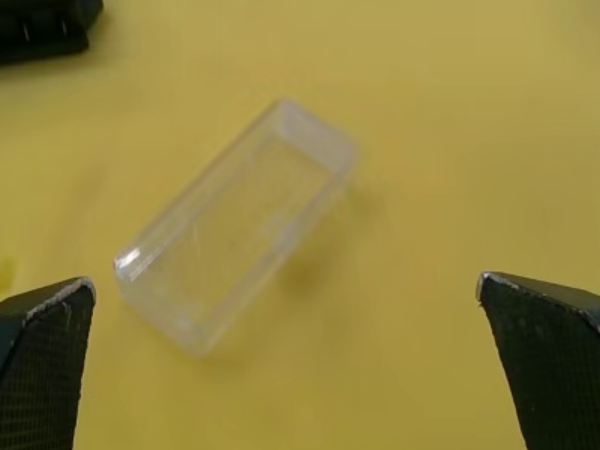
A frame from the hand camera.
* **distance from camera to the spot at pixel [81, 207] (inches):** 7
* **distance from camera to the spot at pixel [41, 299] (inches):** 3
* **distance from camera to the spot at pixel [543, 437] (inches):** 3
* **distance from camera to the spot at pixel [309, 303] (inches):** 7
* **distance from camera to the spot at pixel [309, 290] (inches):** 7
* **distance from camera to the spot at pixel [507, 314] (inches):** 4
